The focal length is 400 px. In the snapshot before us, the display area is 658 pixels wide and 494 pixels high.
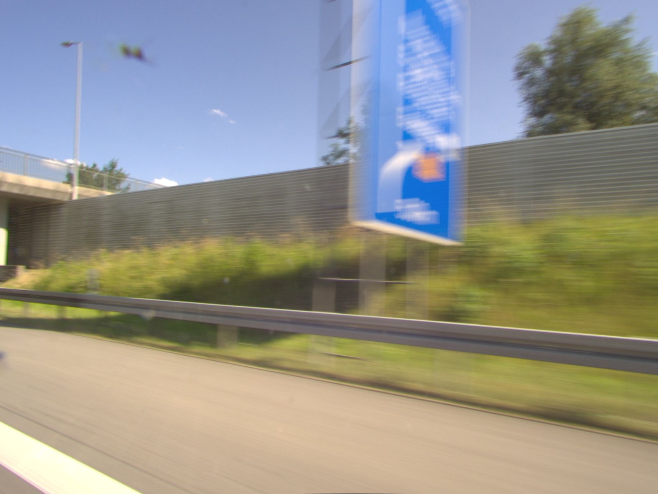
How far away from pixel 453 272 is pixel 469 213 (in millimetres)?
2655

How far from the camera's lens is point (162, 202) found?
63.5ft

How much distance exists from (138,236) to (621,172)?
1954 cm

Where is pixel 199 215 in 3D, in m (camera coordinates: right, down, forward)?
(-5.55, -1.30, 17.80)

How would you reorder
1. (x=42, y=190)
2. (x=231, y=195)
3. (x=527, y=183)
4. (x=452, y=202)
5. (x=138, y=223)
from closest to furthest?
1. (x=452, y=202)
2. (x=527, y=183)
3. (x=231, y=195)
4. (x=138, y=223)
5. (x=42, y=190)

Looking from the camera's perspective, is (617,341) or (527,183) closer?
(617,341)

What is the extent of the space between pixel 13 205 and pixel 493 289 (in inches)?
1152

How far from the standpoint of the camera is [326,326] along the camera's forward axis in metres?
5.47

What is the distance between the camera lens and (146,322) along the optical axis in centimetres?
1159

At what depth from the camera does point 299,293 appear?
1110 cm

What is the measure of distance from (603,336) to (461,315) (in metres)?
2.45

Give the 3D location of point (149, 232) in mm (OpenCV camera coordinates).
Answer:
(-8527, -650, 19728)

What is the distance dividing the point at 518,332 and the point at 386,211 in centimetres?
328

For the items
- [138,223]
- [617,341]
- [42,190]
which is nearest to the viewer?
[617,341]

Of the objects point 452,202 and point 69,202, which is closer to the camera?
point 452,202

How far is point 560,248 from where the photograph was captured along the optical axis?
840 centimetres

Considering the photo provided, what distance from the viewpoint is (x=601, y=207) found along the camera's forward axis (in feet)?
32.3

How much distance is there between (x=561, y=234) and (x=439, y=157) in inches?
128

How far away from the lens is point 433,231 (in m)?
8.79

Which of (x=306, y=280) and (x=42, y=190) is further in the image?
(x=42, y=190)

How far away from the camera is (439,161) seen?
916cm

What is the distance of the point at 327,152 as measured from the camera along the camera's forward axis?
7451 mm

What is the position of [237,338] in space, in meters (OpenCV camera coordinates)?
(-1.98, 1.91, 8.86)
